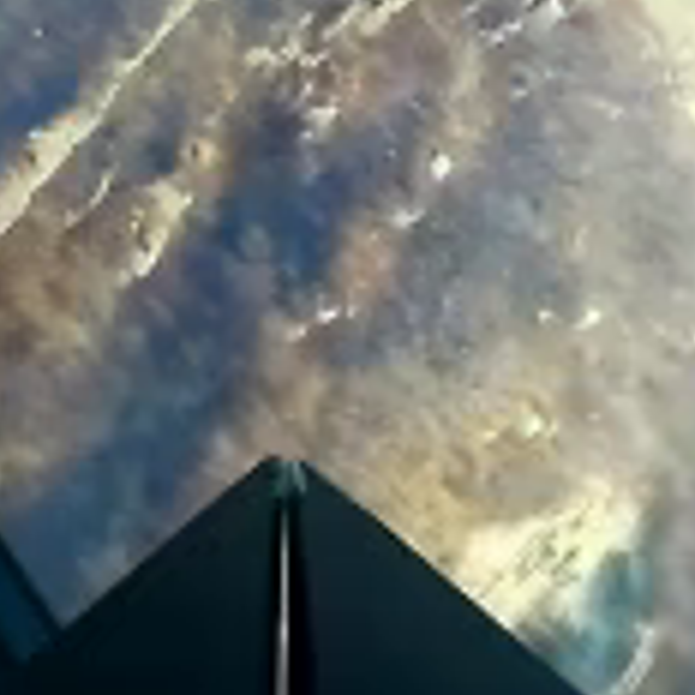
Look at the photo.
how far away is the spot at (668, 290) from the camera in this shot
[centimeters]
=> 43.6
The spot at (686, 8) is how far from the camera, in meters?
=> 0.457
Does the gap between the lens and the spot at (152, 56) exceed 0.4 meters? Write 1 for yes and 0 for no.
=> 1
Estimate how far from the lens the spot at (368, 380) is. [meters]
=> 0.450
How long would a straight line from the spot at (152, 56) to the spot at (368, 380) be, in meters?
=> 0.148
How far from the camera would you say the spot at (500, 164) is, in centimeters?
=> 45.8
